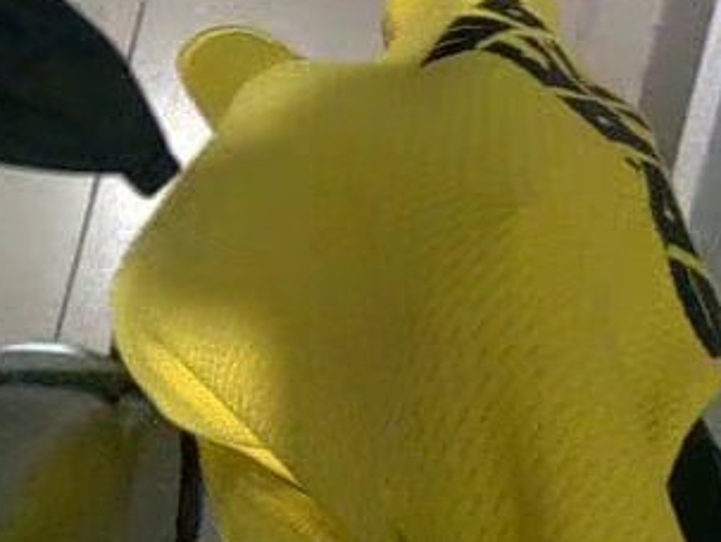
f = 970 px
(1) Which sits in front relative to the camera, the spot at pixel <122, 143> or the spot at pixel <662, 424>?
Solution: The spot at pixel <662, 424>
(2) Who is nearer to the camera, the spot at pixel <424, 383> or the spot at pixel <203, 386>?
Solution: The spot at pixel <424, 383>
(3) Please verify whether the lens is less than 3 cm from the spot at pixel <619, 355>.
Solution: No
